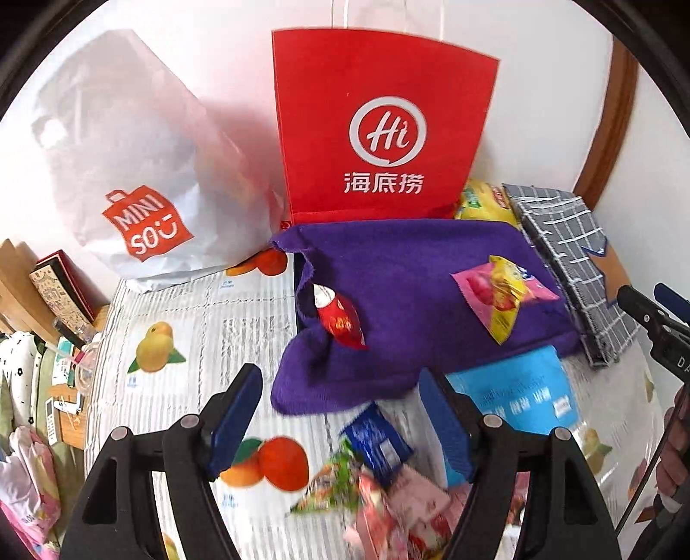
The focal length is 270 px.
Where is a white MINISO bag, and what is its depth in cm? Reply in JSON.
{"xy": [154, 191], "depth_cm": 18.8}
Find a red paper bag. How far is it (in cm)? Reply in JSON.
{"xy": [382, 115], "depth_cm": 21.9}
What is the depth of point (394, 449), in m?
0.189
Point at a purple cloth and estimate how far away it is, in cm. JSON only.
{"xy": [393, 267], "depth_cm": 32.2}
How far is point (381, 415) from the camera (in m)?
0.213
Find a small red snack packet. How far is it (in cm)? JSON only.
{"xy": [339, 318], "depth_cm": 23.3}
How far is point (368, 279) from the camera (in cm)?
31.0
